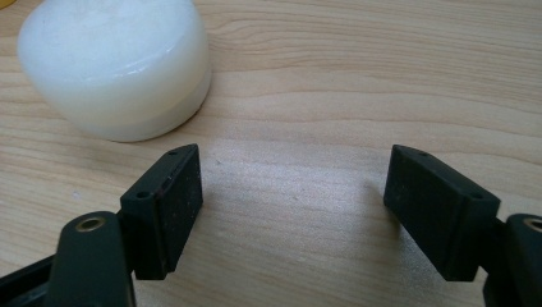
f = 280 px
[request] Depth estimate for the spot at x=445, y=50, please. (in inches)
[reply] 6 in.
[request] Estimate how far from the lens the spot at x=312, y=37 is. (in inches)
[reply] 6 in.
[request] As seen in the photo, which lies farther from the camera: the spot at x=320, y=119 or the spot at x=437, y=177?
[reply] The spot at x=320, y=119.
